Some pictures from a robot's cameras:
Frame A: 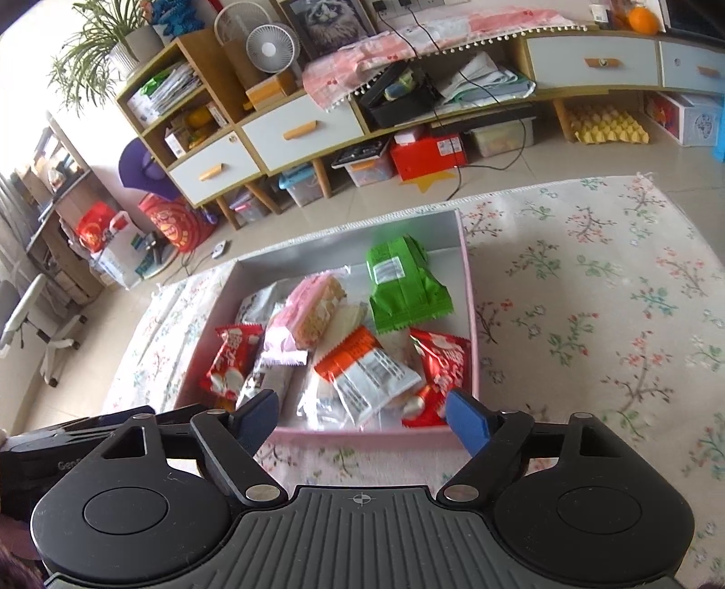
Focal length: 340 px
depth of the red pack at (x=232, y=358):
27.4 centimetres
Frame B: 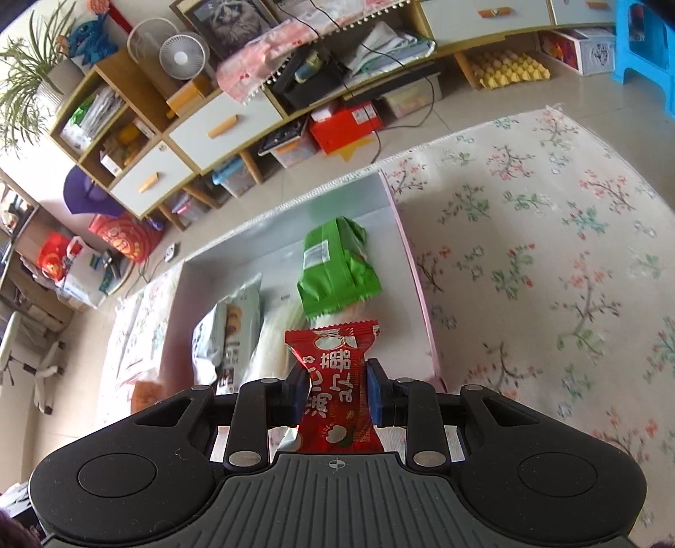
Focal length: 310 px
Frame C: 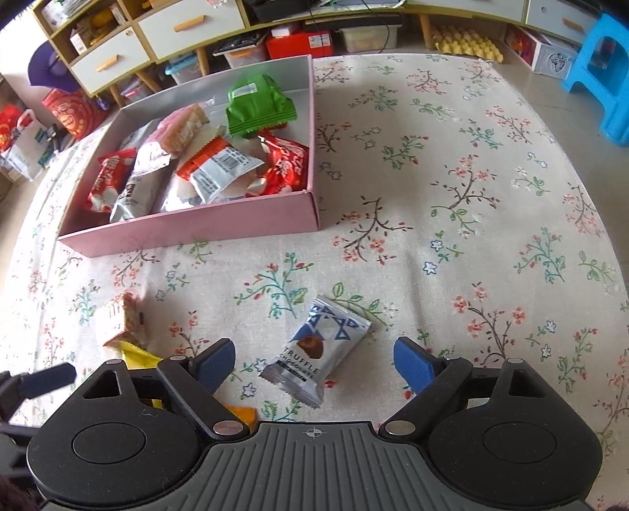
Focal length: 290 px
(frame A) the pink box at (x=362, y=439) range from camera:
19.4 centimetres
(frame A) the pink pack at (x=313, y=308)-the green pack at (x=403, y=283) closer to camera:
the green pack
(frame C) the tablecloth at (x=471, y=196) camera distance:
19.9 centimetres
